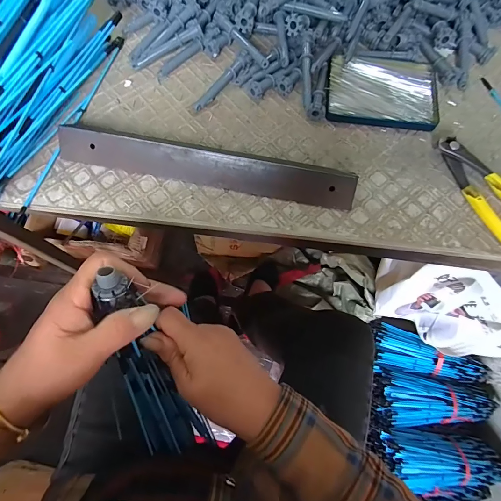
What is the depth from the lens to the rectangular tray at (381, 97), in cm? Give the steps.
Edges: (327, 86), (438, 98)
Real size across the view ~ 13.5 cm
Size in the image = sqrt((438 - 327)**2 + (98 - 86)**2) = 112 px
Focal length ~ 320 px
Depth = focal length * real size / size in the image = 320 * 13.5 / 112 = 38.6 cm
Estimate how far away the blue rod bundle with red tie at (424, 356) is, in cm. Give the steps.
Edges: (371, 329), (487, 378)
Real size across the view ~ 33.7 cm
Size in the image = sqrt((487 - 371)**2 + (378 - 329)**2) = 126 px
Depth = focal length * real size / size in the image = 320 * 33.7 / 126 = 85.6 cm
